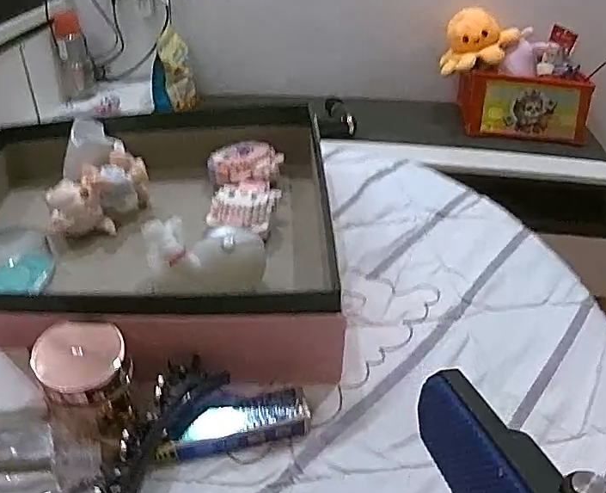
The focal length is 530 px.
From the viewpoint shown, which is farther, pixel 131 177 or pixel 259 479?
pixel 131 177

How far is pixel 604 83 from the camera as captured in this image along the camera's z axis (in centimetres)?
129.3

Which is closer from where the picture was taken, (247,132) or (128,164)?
(128,164)

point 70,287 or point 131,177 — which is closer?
point 70,287

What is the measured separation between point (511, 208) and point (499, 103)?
0.246 metres

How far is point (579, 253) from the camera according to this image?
1.163 m

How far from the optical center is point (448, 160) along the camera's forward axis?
112.3cm

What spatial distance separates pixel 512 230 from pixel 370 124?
94.0 cm

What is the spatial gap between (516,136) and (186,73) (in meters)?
0.863

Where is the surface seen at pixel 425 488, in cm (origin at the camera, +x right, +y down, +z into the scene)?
(5.8, 10.5, 21.4)

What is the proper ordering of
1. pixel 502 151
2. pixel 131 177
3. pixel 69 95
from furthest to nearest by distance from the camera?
pixel 69 95
pixel 502 151
pixel 131 177

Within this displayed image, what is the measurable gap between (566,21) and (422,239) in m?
1.224

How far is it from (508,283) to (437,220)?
0.077 m

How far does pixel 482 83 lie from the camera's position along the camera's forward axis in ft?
3.775

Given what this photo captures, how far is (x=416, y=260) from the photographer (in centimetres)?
34.6

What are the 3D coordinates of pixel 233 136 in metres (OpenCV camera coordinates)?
(-0.057, -0.091, 0.432)

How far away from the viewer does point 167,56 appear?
1.245 m

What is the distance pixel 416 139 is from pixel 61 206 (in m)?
0.988

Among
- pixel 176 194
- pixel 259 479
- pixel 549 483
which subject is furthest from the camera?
pixel 176 194

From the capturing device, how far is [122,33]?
1373 millimetres

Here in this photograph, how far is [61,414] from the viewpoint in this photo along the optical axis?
0.728 ft

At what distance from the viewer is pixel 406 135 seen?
1.223 meters

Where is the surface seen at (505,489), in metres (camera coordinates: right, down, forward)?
(0.036, 0.040, 0.078)
